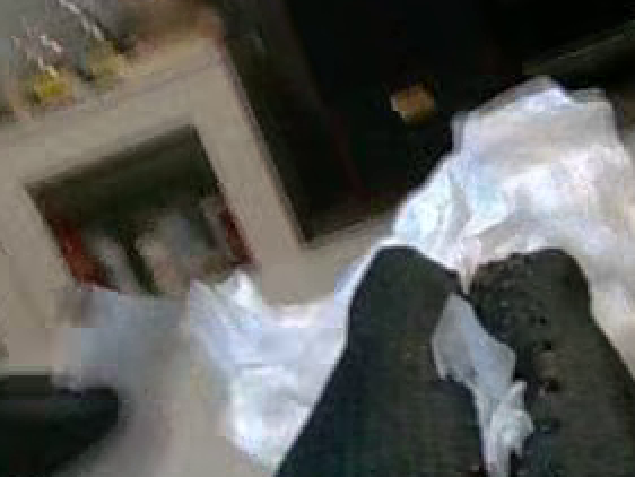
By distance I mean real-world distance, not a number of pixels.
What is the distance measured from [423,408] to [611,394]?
1.4 cm

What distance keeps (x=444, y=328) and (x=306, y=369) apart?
0.046m

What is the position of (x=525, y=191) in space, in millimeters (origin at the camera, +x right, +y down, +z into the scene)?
(27, -6, 116)

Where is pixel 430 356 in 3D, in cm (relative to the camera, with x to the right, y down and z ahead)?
(0.9, 0.9, 7.0)

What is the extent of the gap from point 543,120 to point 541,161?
1.1 centimetres

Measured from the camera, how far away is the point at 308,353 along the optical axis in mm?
119

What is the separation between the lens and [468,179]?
0.392ft

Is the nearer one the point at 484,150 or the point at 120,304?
the point at 484,150

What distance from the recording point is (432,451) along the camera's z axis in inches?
2.40

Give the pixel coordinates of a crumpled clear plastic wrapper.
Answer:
[554,206]

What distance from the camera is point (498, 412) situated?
0.067 metres

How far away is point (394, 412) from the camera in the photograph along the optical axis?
64 millimetres

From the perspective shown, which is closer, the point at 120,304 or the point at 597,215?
the point at 597,215

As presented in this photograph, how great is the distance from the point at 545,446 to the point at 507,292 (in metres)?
0.024

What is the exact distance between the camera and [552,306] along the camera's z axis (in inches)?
3.16

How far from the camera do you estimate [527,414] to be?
6.6cm

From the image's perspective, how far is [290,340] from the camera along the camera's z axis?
0.394 ft
